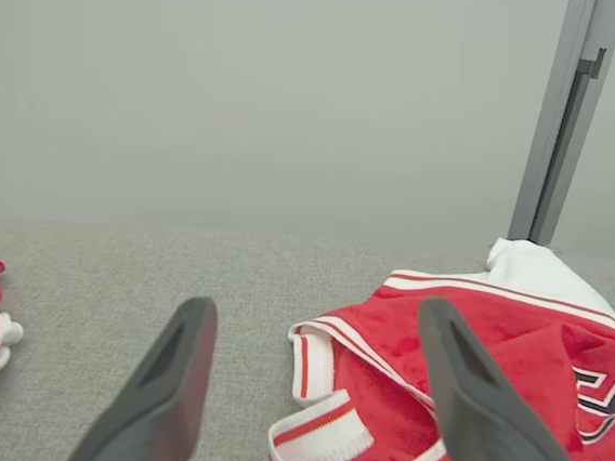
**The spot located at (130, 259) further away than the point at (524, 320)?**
Yes.

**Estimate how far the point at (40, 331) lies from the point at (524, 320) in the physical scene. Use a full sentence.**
The direct distance between the point at (524, 320) and the point at (40, 331) works out to 26.5cm.

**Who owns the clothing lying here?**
I can't tell from the photo who owns it.

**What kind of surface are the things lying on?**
A plain, speckled grey surface

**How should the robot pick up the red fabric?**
Pinch a raised fold and lift gently

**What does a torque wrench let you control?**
How tightly a bolt is turned

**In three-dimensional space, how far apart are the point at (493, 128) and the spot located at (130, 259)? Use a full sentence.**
The distance from the point at (493, 128) to the spot located at (130, 259) is 47.8cm.

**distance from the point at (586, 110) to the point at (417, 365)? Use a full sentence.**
The estimated distance from the point at (417, 365) to the point at (586, 110) is 52.3cm.

